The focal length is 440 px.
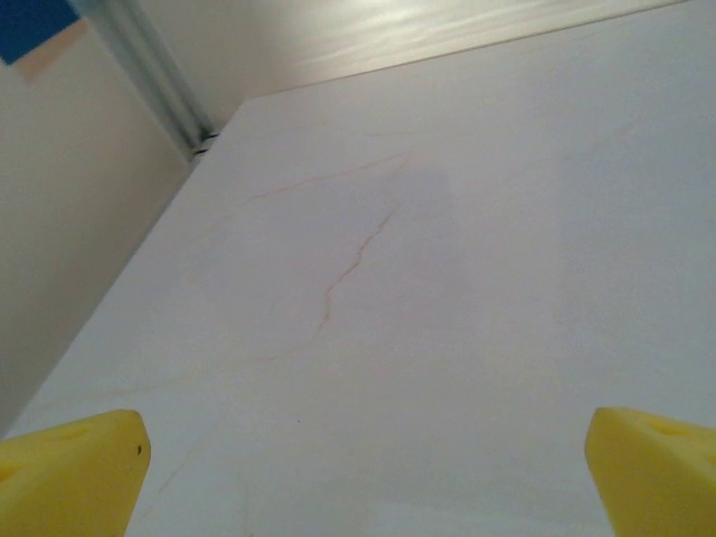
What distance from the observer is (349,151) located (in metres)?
0.345

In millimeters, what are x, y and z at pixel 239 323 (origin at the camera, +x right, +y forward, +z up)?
(-69, 255, -33)

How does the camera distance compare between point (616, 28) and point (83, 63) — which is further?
point (83, 63)

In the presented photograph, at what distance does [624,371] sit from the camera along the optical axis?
17.1cm

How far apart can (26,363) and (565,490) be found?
37.0 cm

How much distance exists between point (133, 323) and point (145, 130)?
26.4 centimetres

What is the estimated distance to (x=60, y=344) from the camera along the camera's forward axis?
13.89 inches

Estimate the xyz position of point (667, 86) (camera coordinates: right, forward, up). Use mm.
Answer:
(197, 278, 116)

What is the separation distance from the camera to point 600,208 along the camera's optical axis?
0.753ft

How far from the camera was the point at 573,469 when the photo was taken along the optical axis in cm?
15.4

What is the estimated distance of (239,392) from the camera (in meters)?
0.223

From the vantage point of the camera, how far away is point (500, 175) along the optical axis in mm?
271

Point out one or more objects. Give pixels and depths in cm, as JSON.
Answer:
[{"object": "white table", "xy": [448, 280], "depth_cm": 22.9}]

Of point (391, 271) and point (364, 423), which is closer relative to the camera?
point (364, 423)

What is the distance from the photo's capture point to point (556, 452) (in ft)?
0.523

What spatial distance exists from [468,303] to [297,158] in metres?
0.212

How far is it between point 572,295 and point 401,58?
12.39 inches

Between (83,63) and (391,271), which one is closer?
(391,271)
